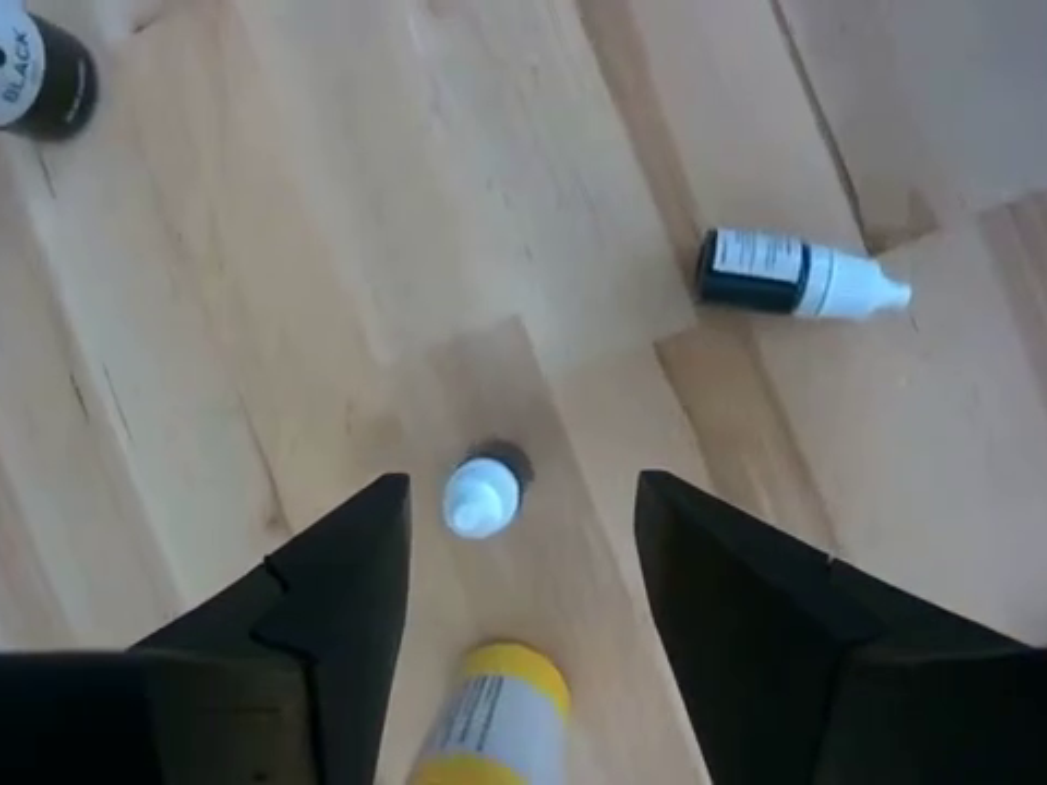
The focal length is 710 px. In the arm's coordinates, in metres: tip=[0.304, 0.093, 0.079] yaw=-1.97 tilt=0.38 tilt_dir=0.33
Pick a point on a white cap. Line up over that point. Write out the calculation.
White cap: pixel (480, 500)
Spot straight below the gripper: (595, 434)
Error right in the image ~ -0.021 m
Error up in the image ~ -0.010 m
Image right, in the arm's axes = (cos(yaw), sin(yaw)) = (cos(-1.97), sin(-1.97)) = (-0.389, -0.921)
Image up, in the arm's axes = (-sin(yaw), cos(yaw)) = (0.921, -0.389)
Move = error right * image right + error up * image up = -0.021 * (-0.389, -0.921) + (-0.010) * (0.921, -0.389) = (-0.001, 0.023) m
New position = tip + move = (0.304, 0.093) + (-0.001, 0.023) = (0.303, 0.116) m
Distance to move = sqrt((-0.001)**2 + 0.023**2) = 0.023 m
Lined up to begin with (within 0.02 m)? 0.023 >= 0.02, so no
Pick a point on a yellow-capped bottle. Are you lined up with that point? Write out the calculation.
Yellow-capped bottle: pixel (487, 720)
Spot straight below the gripper: (595, 434)
Error right in the image ~ -0.020 m
Error up in the image ~ -0.061 m
Image right, in the arm's axes = (cos(yaw), sin(yaw)) = (cos(-1.97), sin(-1.97)) = (-0.389, -0.921)
Image up, in the arm's axes = (-sin(yaw), cos(yaw)) = (0.921, -0.389)
Move = error right * image right + error up * image up = -0.020 * (-0.389, -0.921) + (-0.061) * (0.921, -0.389) = (-0.048, 0.042) m
New position = tip + move = (0.304, 0.093) + (-0.048, 0.042) = (0.256, 0.135) m
Distance to move = sqrt((-0.048)**2 + 0.042**2) = 0.064 m
Lined up (within 0.02 m)? 0.064 >= 0.02, so no
